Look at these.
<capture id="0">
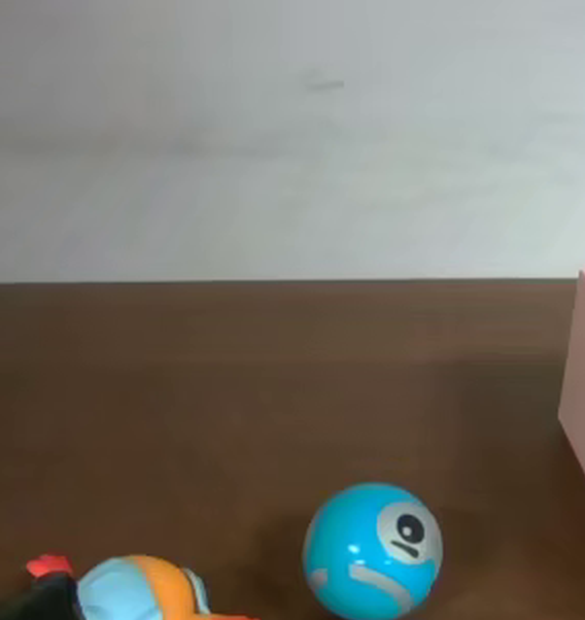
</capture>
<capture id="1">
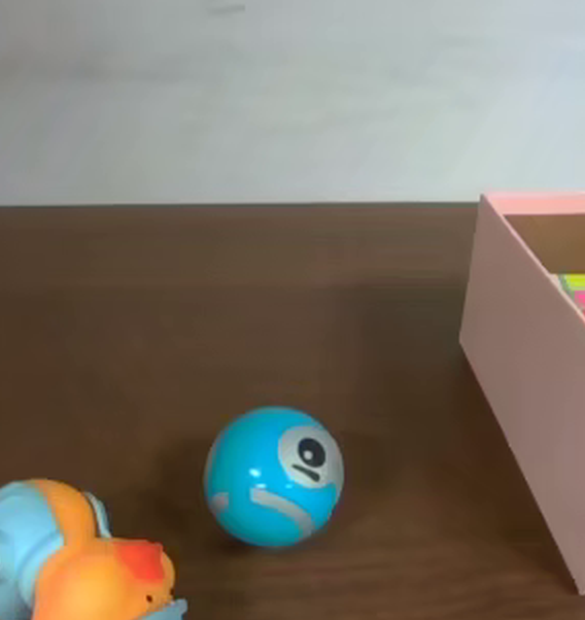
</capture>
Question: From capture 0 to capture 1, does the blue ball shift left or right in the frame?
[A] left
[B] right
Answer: A

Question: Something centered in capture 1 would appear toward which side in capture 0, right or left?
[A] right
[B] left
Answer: A

